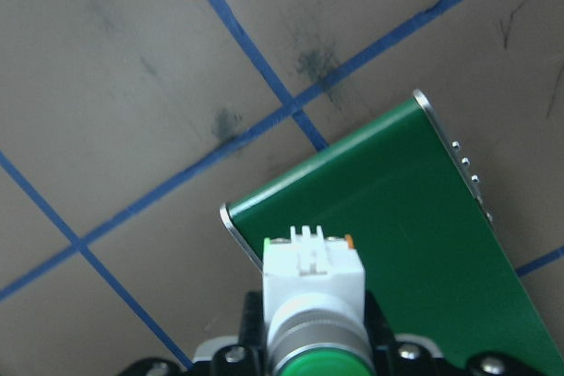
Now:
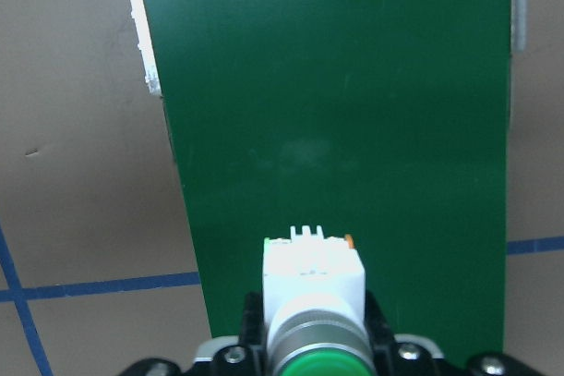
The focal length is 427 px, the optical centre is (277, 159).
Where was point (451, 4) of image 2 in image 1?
[423, 179]
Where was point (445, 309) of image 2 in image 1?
[500, 336]
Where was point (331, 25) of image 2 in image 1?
[359, 214]
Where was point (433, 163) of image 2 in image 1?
[452, 261]
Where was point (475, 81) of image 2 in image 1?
[457, 211]
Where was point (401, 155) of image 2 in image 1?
[431, 264]
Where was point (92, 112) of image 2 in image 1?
[225, 277]
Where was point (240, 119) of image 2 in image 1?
hidden
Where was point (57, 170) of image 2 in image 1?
[217, 318]
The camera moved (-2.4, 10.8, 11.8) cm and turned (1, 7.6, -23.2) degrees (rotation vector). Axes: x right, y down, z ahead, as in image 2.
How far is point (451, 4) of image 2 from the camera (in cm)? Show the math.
Match in image 1: (423, 179)
Lens distortion: small
Corrected for the turn = (423, 179) rotated by (-1, -7.6, 23.2) degrees = (344, 229)
Parallax in y = 229 - 4 = 225 px
Pixels from centre = 229 - 159 = 70 px
Depth = (focal length × move down - pixels from centre × move ahead) / parallax = (427 × 10.8 - 70 × 11.8) / 225 = (4611.6 - 826) / 225 = 3785.6 / 225 = 16.8 cm
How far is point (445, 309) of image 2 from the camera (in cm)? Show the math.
Match in image 1: (500, 336)
Lens distortion: small
Corrected for the turn = (500, 336) rotated by (-1, -7.6, 23.2) degrees = (351, 396)
Parallax in x = 351 - 445 = -94 px
Pixels from centre = 351 - 277 = 74 px
Depth = (focal length × move right - pixels from centre × move ahead) / parallax = (427 × (-2.4) - 74 × 11.8) / (-94) = (-1024.8 - 873.2) / (-94) = -1898 / (-94) = 20.2 cm
